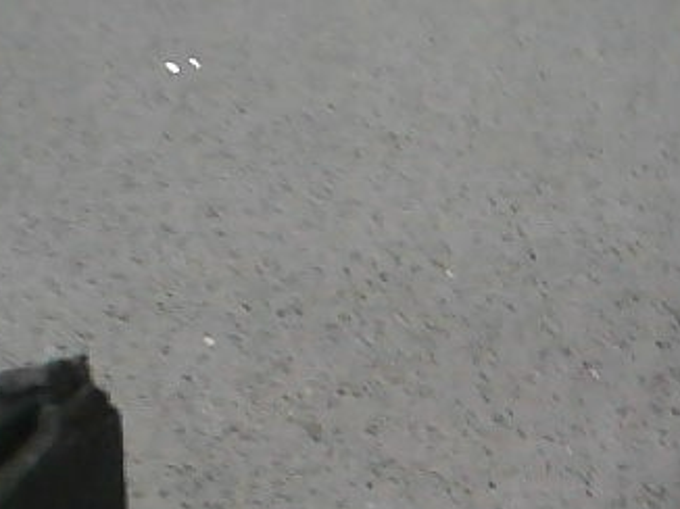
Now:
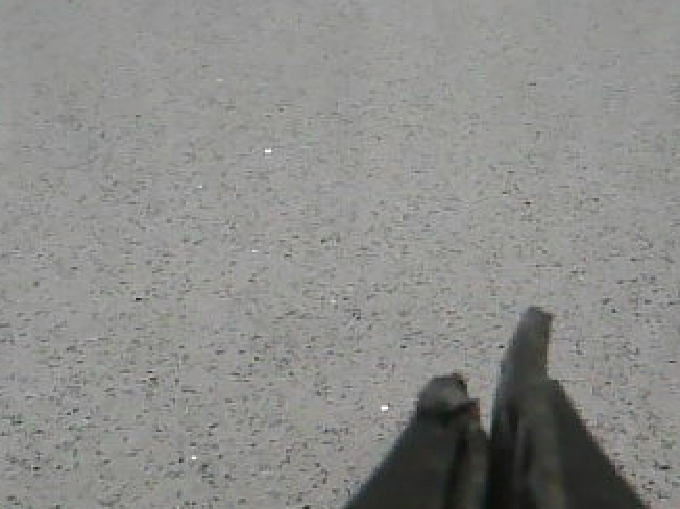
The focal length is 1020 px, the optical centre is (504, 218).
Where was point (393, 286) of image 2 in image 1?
[366, 392]
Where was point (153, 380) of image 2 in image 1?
out of view
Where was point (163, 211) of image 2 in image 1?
[94, 270]
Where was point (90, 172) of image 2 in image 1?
[11, 207]
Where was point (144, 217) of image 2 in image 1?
[70, 279]
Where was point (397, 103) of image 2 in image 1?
[384, 106]
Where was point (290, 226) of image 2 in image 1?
[247, 294]
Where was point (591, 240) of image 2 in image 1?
[610, 322]
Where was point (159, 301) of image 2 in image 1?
hidden
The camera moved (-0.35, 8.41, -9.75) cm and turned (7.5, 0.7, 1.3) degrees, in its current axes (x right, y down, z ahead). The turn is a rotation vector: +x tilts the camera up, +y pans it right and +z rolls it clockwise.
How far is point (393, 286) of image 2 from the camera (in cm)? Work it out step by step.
Match in image 1: (366, 392)
Lens distortion: small
Without the rotation = (366, 392) rotated by (-7.5, -0.7, -1.3) degrees = (354, 537)
Parallax in y = 537 - 286 = 251 px
Pixels from centre = 537 - 218 = 319 px
Depth = (focal length * move down - pixels from centre * move ahead) / parallax = (1020 * 8.41 - 319 * (-9.75)) / 251 = (8578.2 - (-3110.25)) / 251 = 11688.45 / 251 = 46.6 cm
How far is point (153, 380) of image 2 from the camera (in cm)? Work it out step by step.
Match in image 1: out of view, so can't triangulate
Depth ≈ 40.8 cm
